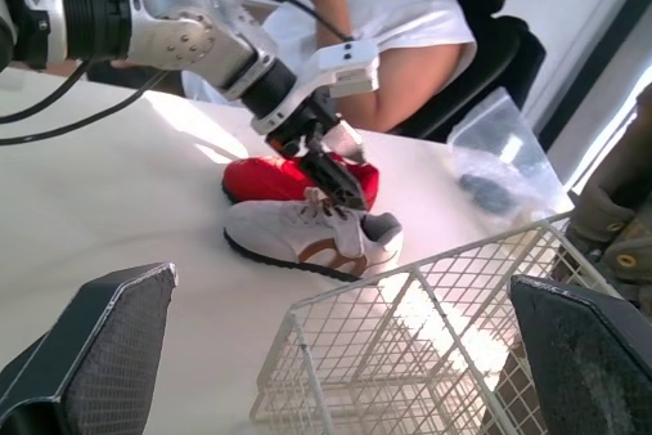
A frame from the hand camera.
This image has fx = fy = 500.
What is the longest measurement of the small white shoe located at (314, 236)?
around 156mm
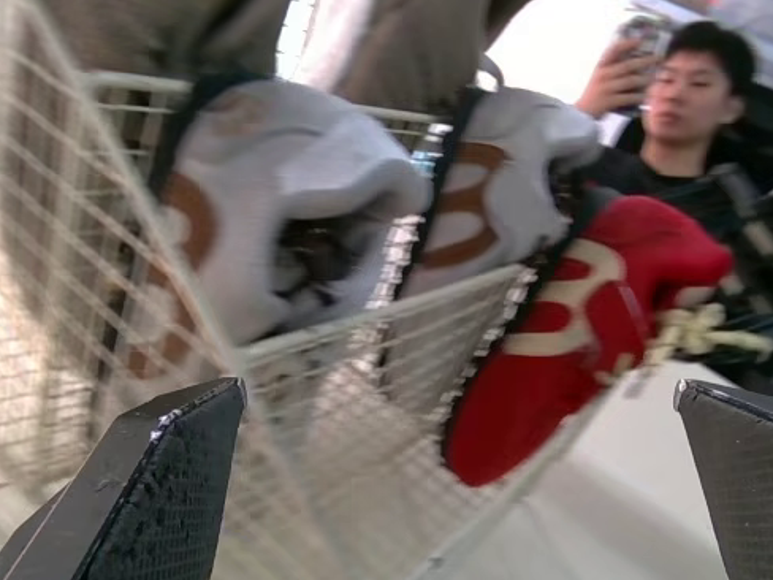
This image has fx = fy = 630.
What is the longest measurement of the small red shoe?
around 161mm
